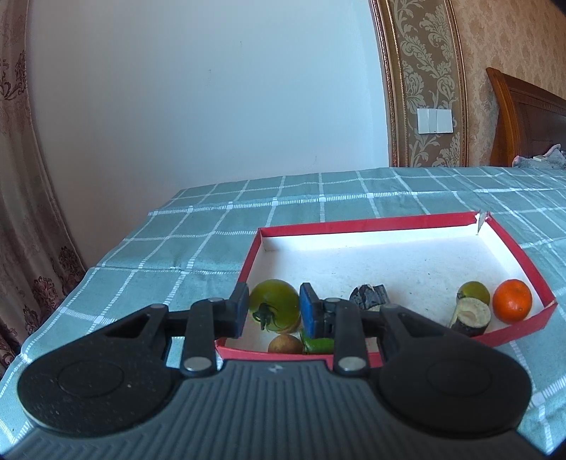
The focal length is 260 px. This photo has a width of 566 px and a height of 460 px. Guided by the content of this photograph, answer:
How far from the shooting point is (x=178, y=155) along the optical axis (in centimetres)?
79.9

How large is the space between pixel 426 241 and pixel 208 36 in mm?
813

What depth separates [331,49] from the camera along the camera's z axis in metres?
0.70

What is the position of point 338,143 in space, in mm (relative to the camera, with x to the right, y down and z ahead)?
(212, -269, 833)

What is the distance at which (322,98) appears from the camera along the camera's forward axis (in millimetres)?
767

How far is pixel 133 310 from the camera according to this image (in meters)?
0.28

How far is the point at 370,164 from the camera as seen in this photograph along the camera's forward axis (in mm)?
872

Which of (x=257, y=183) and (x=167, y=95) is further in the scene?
(x=167, y=95)

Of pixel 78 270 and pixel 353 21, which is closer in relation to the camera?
pixel 353 21

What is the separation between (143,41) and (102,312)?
2.689 ft

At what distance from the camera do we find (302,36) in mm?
676

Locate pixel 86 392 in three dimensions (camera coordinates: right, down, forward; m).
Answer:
(-0.044, 0.039, 0.040)

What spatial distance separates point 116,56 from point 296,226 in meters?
0.84

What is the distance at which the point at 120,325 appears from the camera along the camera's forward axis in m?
0.07

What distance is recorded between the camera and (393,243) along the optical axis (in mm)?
316

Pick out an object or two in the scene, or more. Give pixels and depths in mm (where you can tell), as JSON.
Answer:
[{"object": "shallow red cardboard tray", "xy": [364, 225], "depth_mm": 323}, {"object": "round green tomato", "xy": [275, 305], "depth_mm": 149}, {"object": "small orange tangerine", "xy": [512, 301]}]

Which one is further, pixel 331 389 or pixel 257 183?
pixel 257 183

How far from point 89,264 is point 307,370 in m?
1.16
